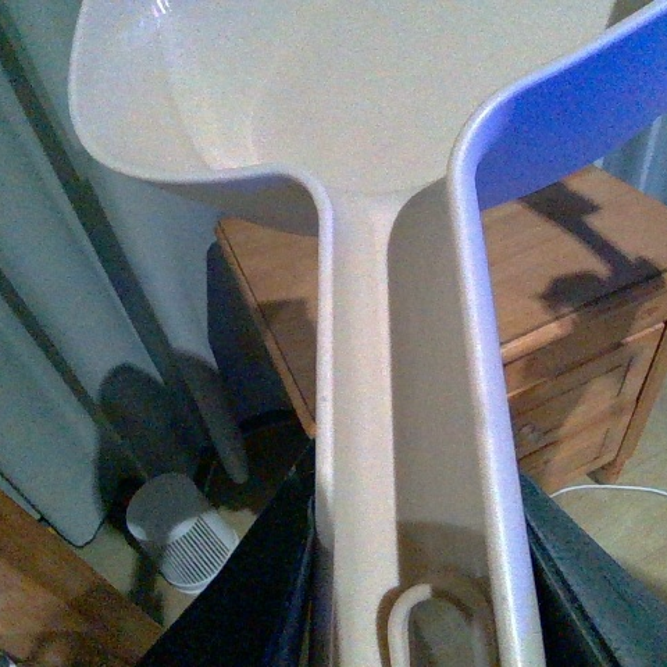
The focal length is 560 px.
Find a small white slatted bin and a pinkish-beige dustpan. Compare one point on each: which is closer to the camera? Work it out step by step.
Small white slatted bin: at (181, 534), depth ≈ 77.1 cm
Pinkish-beige dustpan: at (328, 97), depth ≈ 19.7 cm
Depths: 19.7 < 77.1
Closer: pinkish-beige dustpan
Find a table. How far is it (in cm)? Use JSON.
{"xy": [619, 271], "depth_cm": 56.1}
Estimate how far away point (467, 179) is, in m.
0.084
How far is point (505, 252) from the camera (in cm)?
60.9
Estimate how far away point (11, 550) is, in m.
0.367
